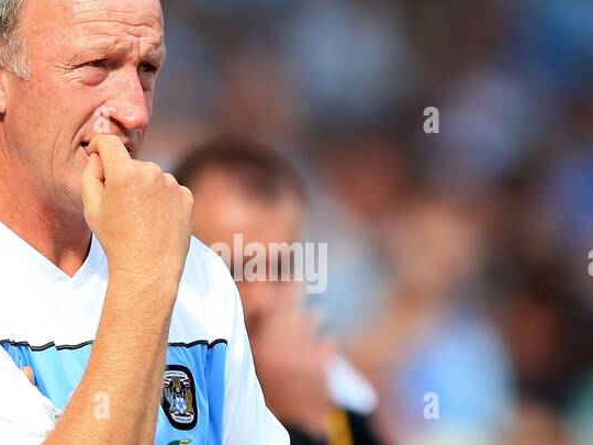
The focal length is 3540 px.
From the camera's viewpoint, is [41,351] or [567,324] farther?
[567,324]

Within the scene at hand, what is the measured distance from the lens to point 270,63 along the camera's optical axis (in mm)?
11298

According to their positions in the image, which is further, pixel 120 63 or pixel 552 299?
pixel 552 299

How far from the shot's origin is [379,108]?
1141cm

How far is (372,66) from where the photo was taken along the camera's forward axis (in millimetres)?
11551

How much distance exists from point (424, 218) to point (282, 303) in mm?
4560

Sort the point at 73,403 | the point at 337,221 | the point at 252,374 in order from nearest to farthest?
the point at 73,403, the point at 252,374, the point at 337,221

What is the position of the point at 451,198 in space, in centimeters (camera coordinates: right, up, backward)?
(49, 8, -1127)

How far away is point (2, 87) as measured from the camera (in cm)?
383

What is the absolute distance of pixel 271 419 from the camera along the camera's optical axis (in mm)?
4124

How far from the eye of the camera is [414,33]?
460 inches

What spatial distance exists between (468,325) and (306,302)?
198 centimetres

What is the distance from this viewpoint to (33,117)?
3.77 meters

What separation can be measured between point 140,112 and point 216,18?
750 centimetres

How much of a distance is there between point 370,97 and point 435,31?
0.39 m

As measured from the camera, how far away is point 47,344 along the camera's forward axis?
372 centimetres

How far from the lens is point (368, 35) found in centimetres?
1156

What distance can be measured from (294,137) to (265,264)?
15.6 ft

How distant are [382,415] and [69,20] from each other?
6.62 meters

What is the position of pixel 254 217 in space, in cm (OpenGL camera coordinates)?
(-8, 1, -646)

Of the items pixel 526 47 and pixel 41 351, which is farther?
pixel 526 47

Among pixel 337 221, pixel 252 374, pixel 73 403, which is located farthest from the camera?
pixel 337 221

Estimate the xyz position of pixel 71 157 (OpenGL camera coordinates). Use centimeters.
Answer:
(-24, 7, -376)
